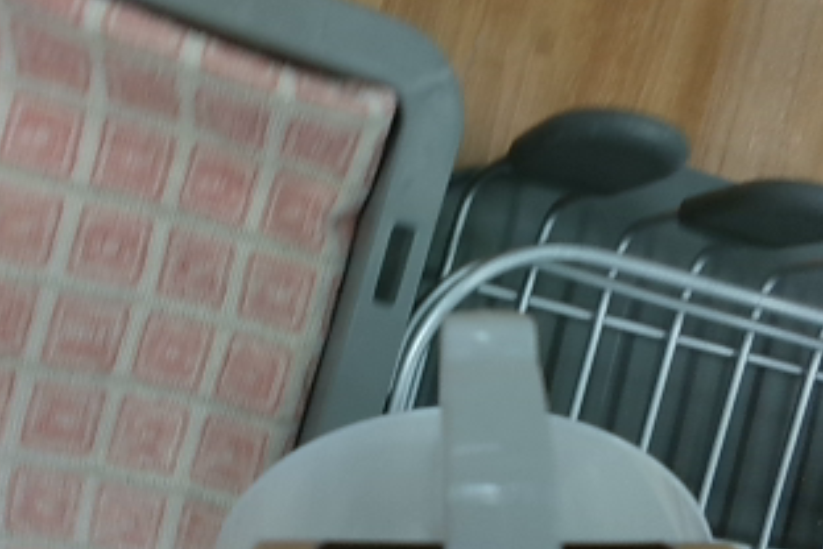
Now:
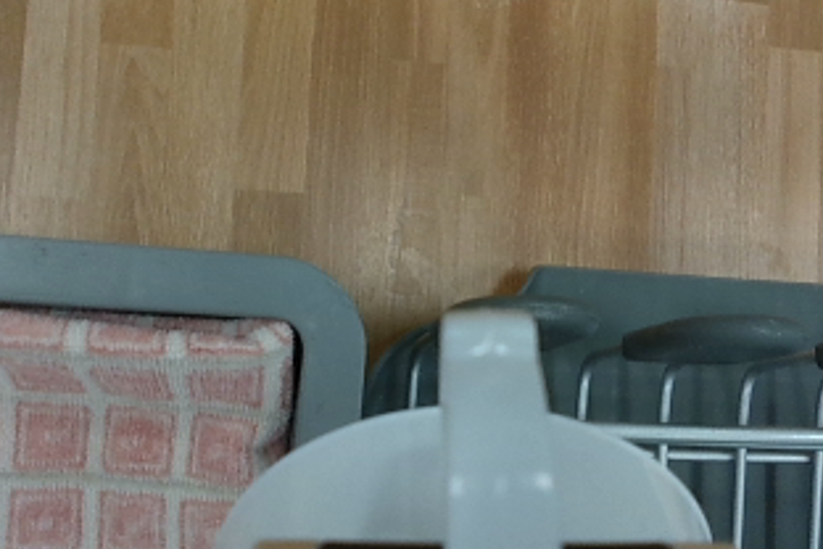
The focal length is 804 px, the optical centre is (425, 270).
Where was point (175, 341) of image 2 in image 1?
[287, 79]
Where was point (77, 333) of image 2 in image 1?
[195, 45]
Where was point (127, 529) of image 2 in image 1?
[192, 269]
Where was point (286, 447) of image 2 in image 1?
[354, 226]
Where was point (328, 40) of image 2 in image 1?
out of view
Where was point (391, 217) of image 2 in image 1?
[458, 57]
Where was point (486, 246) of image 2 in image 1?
[543, 109]
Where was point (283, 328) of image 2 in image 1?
[389, 96]
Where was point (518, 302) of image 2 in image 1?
[629, 120]
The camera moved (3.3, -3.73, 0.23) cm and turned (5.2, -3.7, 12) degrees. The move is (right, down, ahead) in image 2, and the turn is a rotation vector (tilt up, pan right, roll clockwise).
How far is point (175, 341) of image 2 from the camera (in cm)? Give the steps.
Same point in image 1: (287, 79)
Lens distortion: small
With the camera's turn undone = (287, 79) rotated by (-5.2, 3.7, -12) degrees = (313, 182)
Disparity in y = 182 - 341 = -159 px
Pixels from centre = 182 - 270 = -88 px
Depth = (focal length · move down - pixels from centre · move ahead) / disparity = (804 · (-3.73) - (-88) · 0.23) / (-159) = (-2998.92 - (-20.24)) / (-159) = -2978.68 / (-159) = 18.7 cm
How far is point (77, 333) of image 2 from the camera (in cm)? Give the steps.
Same point in image 1: (195, 45)
Lens distortion: small
With the camera's turn undone = (195, 45) rotated by (-5.2, 3.7, -12) degrees = (221, 170)
Disparity in y = 170 - 333 = -163 px
Pixels from centre = 170 - 270 = -100 px
Depth = (focal length · move down - pixels from centre · move ahead) / disparity = (804 · (-3.73) - (-100) · 0.23) / (-163) = (-2998.92 - (-23)) / (-163) = -2975.92 / (-163) = 18.3 cm
